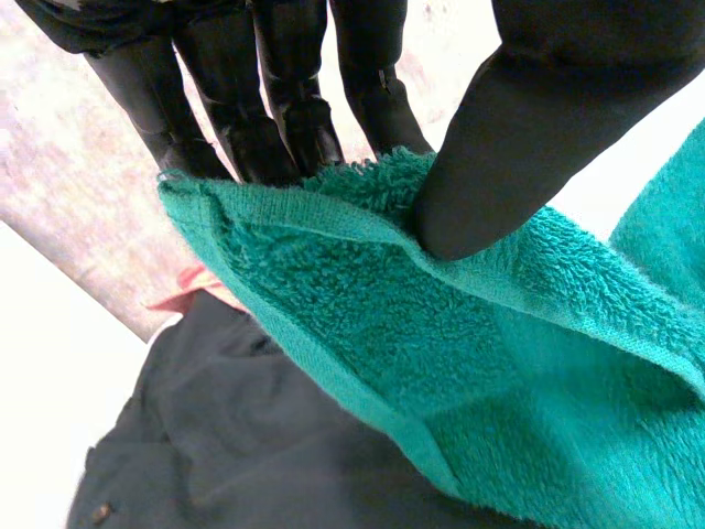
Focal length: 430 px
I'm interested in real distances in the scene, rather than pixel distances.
Input: What distance separates the spot at column 378, row 500 from the spot at column 177, row 332? Tell me briefly.
Output: Estimated: 0.323 m.
Input: Pick the nearer of the spot at column 241, row 368 and the spot at column 366, row 476. Tell me briefly.
Output: Going with the spot at column 366, row 476.
Input: Which one is more in the foreground, the spot at column 303, row 408 or the spot at column 303, row 483? Tell me briefly.
Output: The spot at column 303, row 483 is closer.
